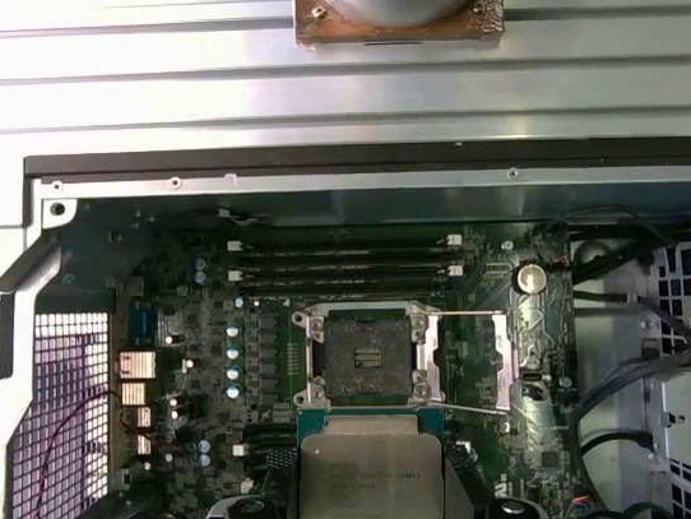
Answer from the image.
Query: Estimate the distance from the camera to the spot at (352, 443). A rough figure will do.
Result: Approximately 153 millimeters.
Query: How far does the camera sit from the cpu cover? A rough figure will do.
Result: Roughly 345 millimeters from the viewpoint.
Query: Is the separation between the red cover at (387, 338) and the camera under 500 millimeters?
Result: I can't see the red cover here.
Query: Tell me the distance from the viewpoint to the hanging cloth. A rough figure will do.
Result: This image doesn't seem to have a hanging cloth in it.
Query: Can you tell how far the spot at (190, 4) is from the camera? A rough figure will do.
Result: It's about 394 millimeters away.
